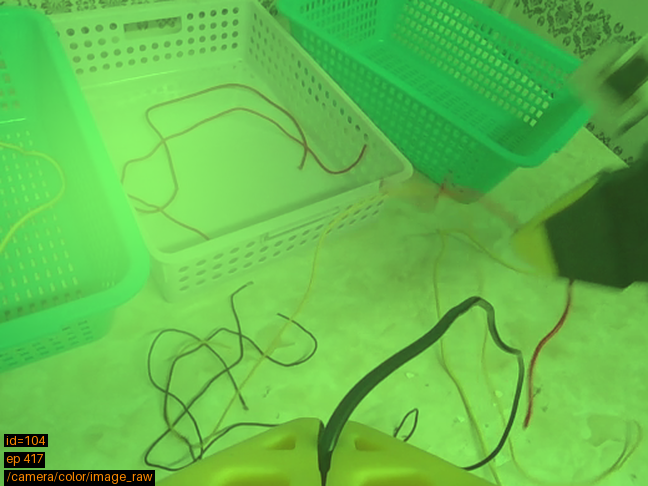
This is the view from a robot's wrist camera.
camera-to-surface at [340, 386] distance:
405 millimeters
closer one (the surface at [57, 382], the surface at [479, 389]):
the surface at [57, 382]
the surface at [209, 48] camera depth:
618 millimeters
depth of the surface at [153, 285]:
428 millimeters
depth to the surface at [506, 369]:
447 millimeters
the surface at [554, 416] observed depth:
425 millimeters
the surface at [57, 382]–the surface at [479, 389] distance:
348 millimeters
